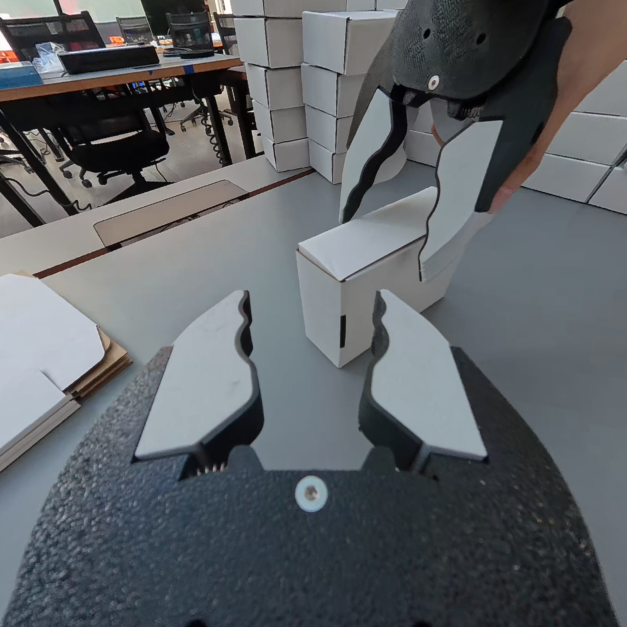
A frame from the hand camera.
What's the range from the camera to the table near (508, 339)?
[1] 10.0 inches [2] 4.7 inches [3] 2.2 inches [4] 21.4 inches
[1] 10.0 inches
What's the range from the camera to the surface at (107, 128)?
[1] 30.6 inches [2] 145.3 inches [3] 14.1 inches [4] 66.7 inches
[4] 66.7 inches
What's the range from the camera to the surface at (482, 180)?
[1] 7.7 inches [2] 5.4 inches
[2] 5.4 inches
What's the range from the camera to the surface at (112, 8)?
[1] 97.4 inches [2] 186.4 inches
[2] 186.4 inches
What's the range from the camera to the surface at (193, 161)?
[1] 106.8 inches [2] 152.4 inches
[1] 106.8 inches
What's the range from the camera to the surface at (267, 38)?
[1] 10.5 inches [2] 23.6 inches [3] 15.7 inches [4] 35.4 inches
[3] 15.7 inches
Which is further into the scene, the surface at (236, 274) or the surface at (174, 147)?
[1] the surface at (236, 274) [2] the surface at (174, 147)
[2] the surface at (174, 147)
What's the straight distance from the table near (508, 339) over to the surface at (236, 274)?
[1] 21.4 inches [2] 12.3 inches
[2] 12.3 inches
